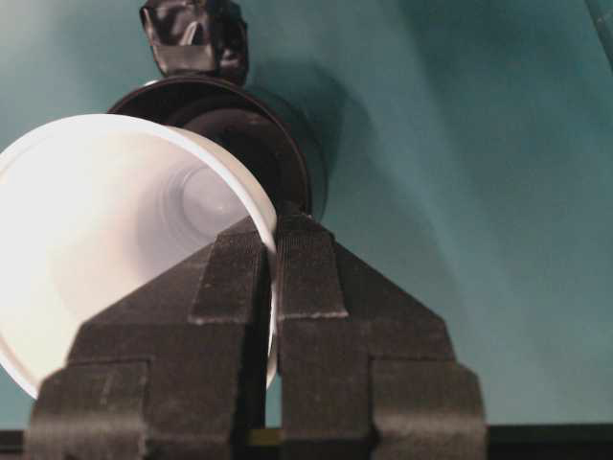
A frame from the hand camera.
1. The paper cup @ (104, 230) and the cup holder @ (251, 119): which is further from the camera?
cup holder
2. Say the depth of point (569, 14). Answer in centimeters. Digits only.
22.2
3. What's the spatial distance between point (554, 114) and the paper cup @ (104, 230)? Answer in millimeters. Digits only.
164
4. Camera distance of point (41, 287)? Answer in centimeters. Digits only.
16.6
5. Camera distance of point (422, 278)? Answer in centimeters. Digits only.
24.9
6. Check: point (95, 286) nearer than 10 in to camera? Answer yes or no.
Yes.
